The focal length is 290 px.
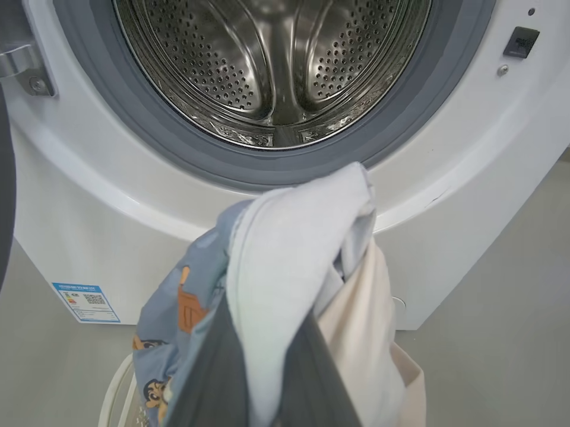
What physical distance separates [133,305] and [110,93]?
0.296 m

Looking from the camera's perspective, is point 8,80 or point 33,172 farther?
point 33,172

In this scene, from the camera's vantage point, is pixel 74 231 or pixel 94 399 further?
pixel 94 399

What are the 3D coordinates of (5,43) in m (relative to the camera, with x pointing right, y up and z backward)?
(-0.191, 0.117, -0.179)

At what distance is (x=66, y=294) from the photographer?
14.87 inches

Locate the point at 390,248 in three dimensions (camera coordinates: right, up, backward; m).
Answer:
(0.125, -0.043, -0.355)

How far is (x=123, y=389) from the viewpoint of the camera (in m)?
0.281

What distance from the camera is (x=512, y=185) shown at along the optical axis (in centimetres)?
29.9

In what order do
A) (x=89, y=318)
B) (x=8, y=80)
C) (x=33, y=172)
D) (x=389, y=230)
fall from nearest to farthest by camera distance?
(x=8, y=80) → (x=33, y=172) → (x=389, y=230) → (x=89, y=318)

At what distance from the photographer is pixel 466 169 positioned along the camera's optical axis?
28.8cm

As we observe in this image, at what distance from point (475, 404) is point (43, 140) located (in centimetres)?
63.3

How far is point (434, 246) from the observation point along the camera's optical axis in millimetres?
355

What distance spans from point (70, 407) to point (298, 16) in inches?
25.96

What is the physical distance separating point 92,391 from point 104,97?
39.4 centimetres

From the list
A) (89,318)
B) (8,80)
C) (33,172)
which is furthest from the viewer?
(89,318)

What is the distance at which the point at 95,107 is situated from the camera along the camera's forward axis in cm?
23.0

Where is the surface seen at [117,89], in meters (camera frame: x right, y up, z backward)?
(-0.134, 0.099, -0.224)

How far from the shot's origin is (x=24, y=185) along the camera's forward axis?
0.257m

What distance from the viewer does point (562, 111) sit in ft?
0.807

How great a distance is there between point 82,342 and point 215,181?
36.2 centimetres

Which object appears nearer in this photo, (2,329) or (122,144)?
(122,144)

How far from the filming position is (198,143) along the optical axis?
282mm

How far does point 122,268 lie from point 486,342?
1.950 ft
